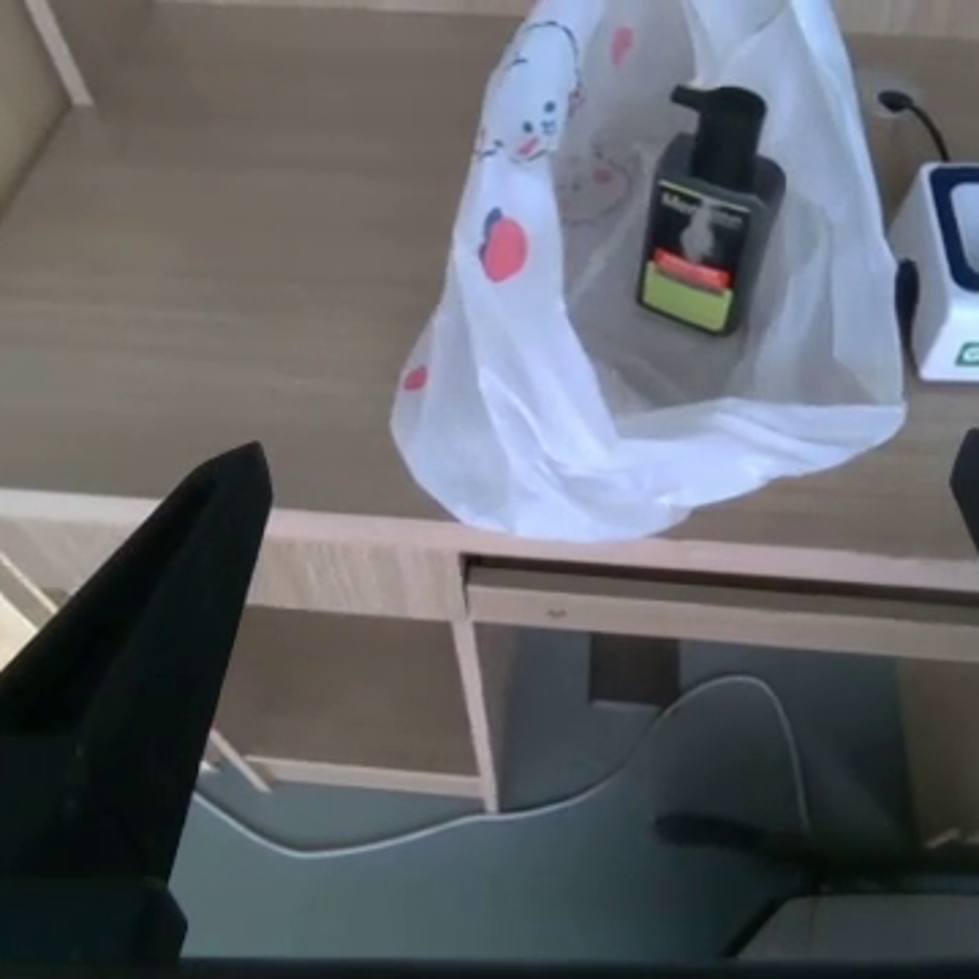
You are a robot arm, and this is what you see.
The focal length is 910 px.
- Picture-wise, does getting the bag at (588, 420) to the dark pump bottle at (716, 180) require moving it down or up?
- up
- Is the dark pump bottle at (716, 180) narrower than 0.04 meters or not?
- no
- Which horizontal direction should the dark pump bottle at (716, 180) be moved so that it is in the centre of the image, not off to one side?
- left
